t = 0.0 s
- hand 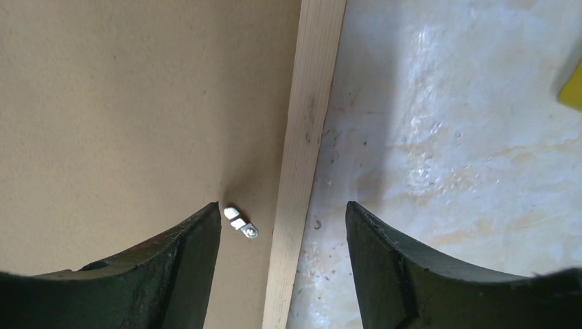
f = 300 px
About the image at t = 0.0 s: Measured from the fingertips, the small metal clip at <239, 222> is 3.3 cm away.
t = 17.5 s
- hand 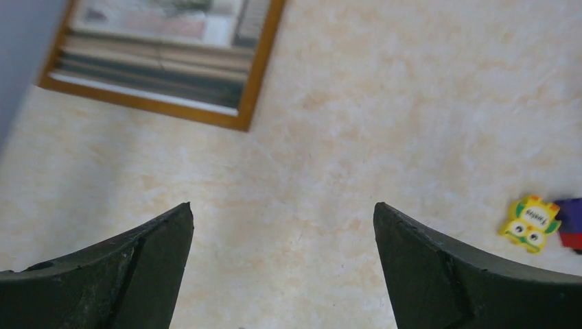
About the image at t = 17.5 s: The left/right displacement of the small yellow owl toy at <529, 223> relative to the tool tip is 32.5 cm right.
